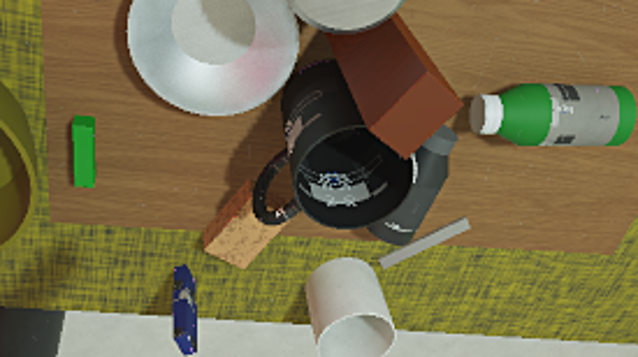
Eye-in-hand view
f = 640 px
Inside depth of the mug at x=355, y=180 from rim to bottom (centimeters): 10.2
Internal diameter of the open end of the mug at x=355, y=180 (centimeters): 7.6
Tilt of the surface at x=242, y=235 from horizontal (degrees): 0
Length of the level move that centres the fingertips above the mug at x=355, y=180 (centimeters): 11.9
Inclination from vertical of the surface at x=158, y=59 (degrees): 45
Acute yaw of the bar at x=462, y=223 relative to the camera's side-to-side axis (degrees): 26
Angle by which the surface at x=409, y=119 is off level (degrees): 0
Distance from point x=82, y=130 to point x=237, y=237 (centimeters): 14.1
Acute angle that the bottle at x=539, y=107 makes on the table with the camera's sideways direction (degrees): 6
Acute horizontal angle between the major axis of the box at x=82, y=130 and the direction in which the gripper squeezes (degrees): 77
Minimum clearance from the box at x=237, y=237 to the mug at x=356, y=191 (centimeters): 1.7
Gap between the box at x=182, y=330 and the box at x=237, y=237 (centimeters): 3.9
